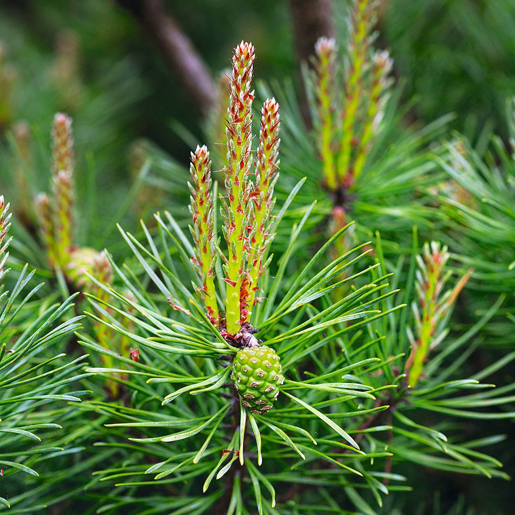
Question: Find the distance between the green pine cone at (257, 377) and the camera. Use cm. A rough figure will do.
Answer: 33 centimetres.

Question: What's the depth to the conifer sprig at (238, 181), in cm? A rough figure will do.
Answer: 33 centimetres.

Question: What depth does the camera see point (237, 209) at, in cm? A rough figure will do.
Answer: 33 centimetres.

Question: Give me the depth of point (255, 331). Use cm. A rough figure will do.
Answer: 36 centimetres.

Question: distance the green pine cone at (257, 377) and point (237, 209)
Use cm. A rough figure will do.
Answer: 7 centimetres.

